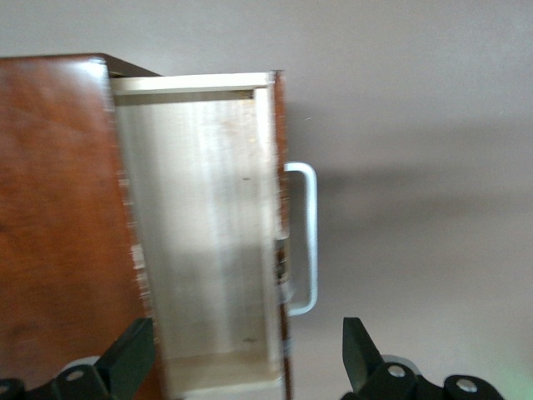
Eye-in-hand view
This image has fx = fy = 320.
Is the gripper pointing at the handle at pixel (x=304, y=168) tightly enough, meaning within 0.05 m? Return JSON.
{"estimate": false}

